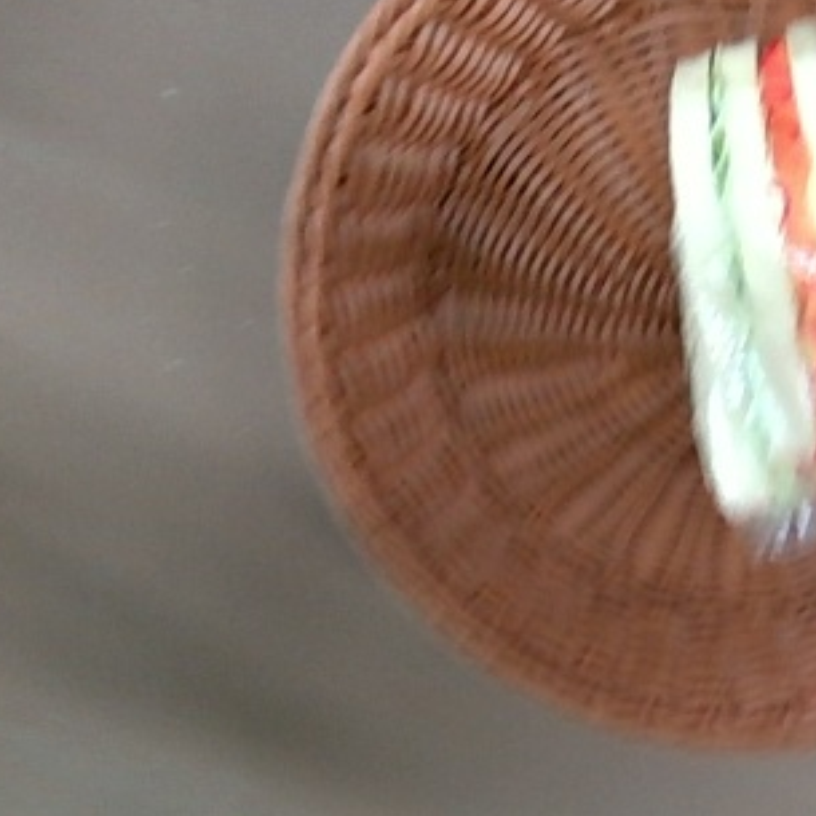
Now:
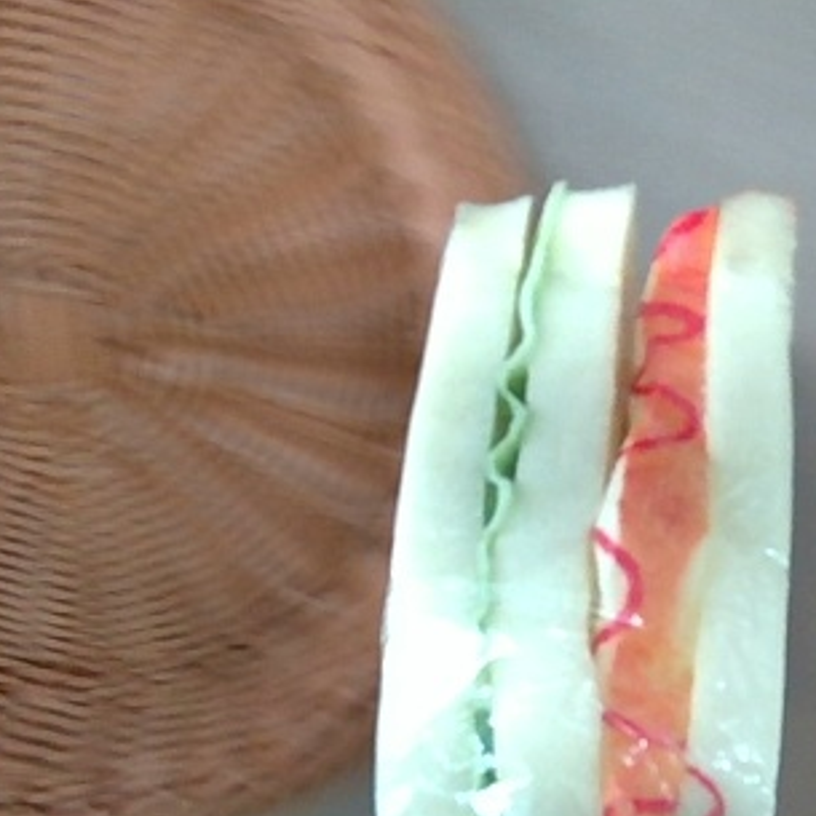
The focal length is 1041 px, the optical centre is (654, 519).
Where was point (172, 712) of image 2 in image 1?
[780, 638]
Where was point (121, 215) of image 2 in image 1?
hidden
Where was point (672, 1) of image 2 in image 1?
out of view
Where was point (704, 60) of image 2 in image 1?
out of view
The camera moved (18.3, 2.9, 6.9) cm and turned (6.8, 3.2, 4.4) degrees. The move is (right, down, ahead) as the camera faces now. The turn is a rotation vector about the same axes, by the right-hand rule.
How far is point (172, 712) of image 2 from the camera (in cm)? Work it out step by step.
Match in image 1: (780, 638)
Lens distortion: small
Without the rotation = (780, 638) rotated by (-6.8, -3.2, -4.4) degrees = (737, 756)
Shift in x = 737 - 172 = 565 px
Pixels from centre = 737 - 654 = 83 px
Depth = (focal length * move right - pixels from centre * move ahead) / shift = (1041 * 18.3 - 83 * 6.9) / 565 = (19050.3 - 572.7) / 565 = 18477.6 / 565 = 32.7 cm
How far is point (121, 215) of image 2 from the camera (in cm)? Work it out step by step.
Match in image 1: hidden, so can't triangulate
Estimated depth ≈ 29.7 cm
